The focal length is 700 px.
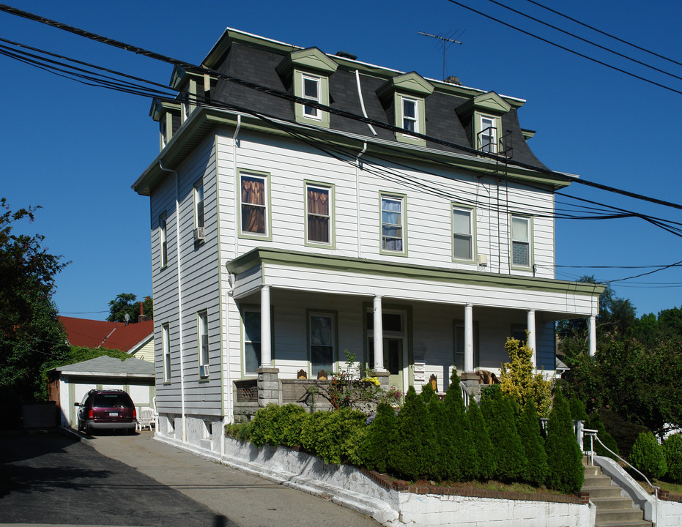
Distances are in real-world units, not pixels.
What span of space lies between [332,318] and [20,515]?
10483mm

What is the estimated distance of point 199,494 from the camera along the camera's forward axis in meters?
12.1

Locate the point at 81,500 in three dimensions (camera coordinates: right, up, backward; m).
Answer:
(-3.94, -3.60, -10.68)

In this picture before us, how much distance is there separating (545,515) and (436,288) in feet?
24.2

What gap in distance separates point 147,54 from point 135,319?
234 feet

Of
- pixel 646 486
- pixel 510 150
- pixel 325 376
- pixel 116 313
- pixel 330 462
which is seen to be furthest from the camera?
pixel 116 313

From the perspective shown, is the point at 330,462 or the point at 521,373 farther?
the point at 521,373

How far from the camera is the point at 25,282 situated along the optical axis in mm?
13836

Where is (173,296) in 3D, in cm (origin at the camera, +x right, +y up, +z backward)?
(-498, -99, -2095)

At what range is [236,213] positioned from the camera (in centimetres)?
1762

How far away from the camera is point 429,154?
2048 centimetres

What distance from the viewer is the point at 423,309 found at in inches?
805

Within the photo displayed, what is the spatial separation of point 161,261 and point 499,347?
10894mm

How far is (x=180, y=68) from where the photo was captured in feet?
66.2

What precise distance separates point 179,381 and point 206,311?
3.24 m

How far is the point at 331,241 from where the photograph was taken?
18.9 m

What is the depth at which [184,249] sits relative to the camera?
20.1 m

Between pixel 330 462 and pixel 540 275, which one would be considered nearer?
pixel 330 462

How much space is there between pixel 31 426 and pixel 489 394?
18.1 metres

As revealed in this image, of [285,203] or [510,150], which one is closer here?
[285,203]

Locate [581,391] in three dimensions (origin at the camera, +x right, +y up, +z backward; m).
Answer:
(6.04, -3.23, -17.67)

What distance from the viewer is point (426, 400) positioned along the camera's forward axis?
11500 millimetres

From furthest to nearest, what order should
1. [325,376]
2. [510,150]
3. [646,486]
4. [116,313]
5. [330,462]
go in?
[116,313], [510,150], [325,376], [646,486], [330,462]
